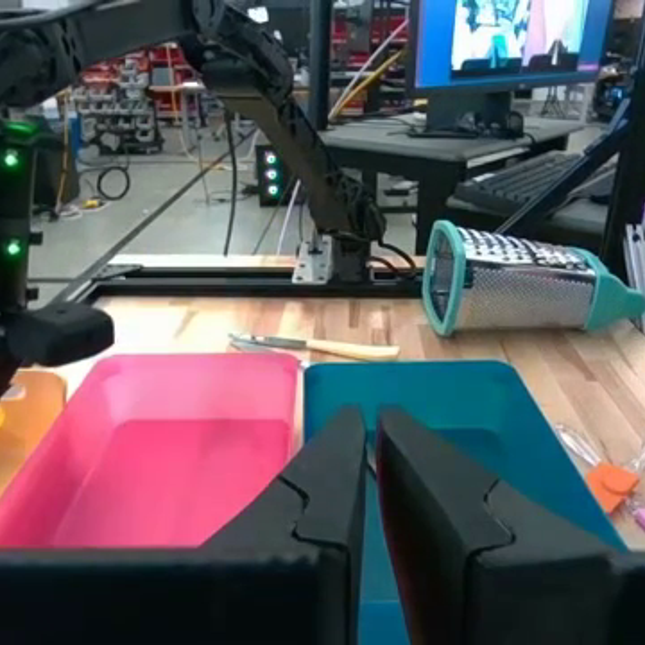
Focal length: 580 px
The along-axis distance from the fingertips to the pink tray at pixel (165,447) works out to 33.7 centimetres.
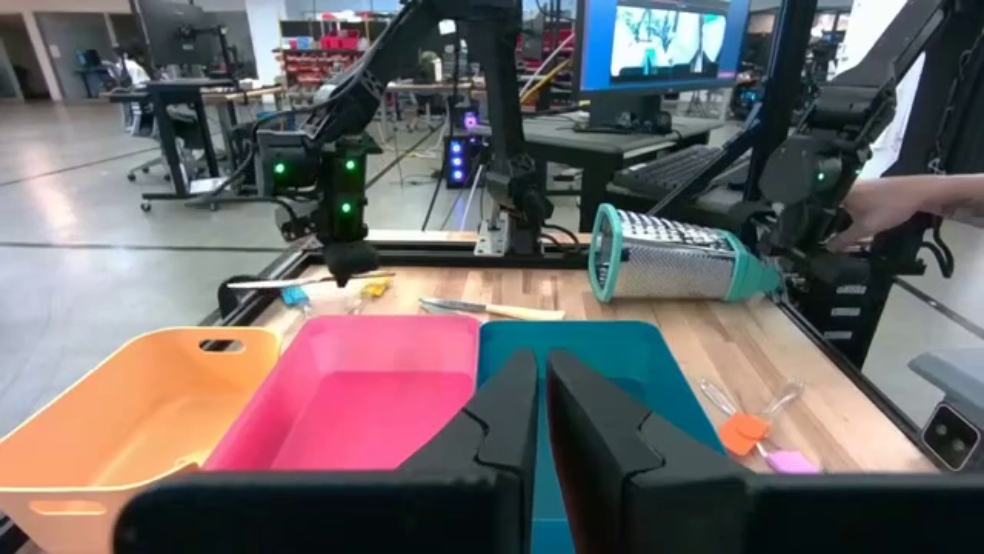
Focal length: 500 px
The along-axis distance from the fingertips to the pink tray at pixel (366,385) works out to 34.7 centimetres.
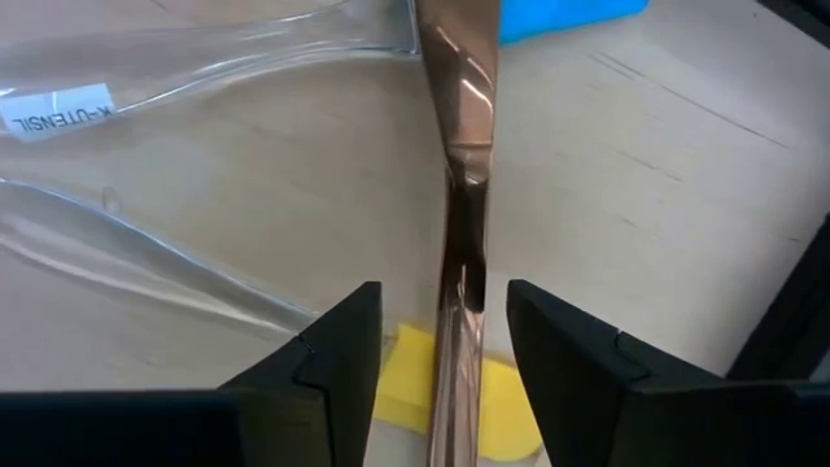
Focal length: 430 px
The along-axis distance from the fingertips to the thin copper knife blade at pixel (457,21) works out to 1.8 centimetres.
